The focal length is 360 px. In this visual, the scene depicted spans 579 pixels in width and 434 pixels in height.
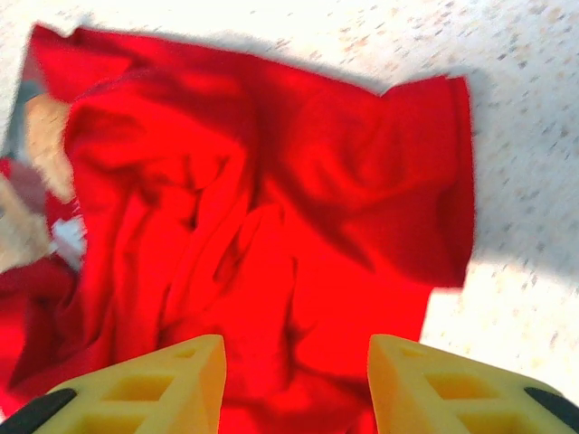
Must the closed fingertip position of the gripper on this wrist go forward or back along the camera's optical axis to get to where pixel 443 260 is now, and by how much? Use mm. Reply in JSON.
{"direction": "forward", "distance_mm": 46}

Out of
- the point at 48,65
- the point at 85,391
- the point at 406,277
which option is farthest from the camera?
the point at 48,65

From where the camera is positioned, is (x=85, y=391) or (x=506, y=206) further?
(x=506, y=206)

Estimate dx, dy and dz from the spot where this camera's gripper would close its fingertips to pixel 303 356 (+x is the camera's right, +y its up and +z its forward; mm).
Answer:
(5, -32, 81)

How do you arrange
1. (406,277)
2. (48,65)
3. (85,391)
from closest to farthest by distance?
(85,391)
(406,277)
(48,65)

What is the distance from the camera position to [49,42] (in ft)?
0.763

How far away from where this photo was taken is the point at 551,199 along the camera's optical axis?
0.445ft

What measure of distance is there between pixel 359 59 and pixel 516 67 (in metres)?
0.067

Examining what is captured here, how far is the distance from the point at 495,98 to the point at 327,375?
0.144 metres

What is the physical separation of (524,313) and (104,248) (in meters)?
0.187

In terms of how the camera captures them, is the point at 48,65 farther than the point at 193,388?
Yes

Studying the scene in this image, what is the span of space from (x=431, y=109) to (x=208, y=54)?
0.424 feet

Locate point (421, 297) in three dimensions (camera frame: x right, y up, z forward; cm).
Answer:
(5.6, -3.3, 15.2)

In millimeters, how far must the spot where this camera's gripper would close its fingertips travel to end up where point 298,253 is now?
81

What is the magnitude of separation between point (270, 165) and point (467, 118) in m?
0.086

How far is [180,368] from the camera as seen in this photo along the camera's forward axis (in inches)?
2.81

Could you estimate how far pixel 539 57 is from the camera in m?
0.139

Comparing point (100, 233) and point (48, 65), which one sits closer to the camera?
point (100, 233)

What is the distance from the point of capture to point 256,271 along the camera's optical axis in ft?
0.592

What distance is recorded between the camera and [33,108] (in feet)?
0.772

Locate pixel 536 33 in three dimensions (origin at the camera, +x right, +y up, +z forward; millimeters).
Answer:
(98, 75, 140)

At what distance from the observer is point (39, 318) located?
20.4 cm

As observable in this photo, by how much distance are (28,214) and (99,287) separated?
0.120 m

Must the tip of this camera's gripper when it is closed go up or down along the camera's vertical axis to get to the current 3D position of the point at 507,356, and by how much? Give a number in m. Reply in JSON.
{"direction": "down", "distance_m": 0.020}

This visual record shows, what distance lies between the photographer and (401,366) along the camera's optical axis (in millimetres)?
71

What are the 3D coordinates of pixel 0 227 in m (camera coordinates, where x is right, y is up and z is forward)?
(-0.215, -0.005, 0.259)

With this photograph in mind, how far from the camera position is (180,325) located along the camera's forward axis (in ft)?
0.610
